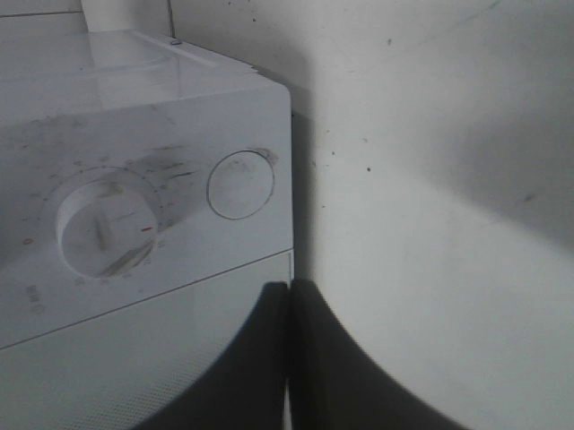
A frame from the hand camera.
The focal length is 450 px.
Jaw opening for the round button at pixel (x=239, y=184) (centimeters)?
3.5 centimeters
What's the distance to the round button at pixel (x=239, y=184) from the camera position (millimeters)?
213 millimeters
